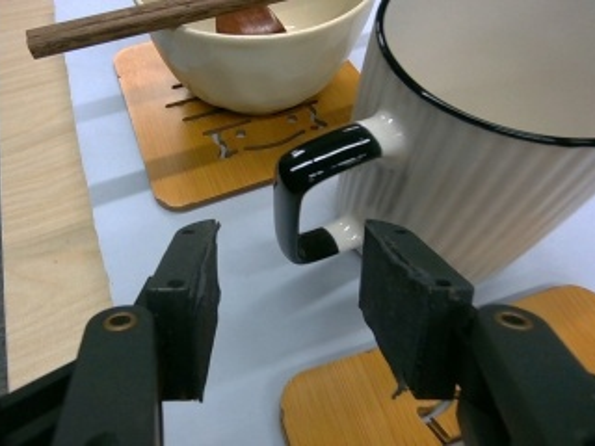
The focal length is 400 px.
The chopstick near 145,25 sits 15.4 cm from the camera.
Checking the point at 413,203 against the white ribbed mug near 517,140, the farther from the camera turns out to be the point at 413,203.
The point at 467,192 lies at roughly 12.0 cm from the camera.
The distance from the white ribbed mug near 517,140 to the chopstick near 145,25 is 13.8 cm.
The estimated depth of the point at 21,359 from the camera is 17.3 cm.
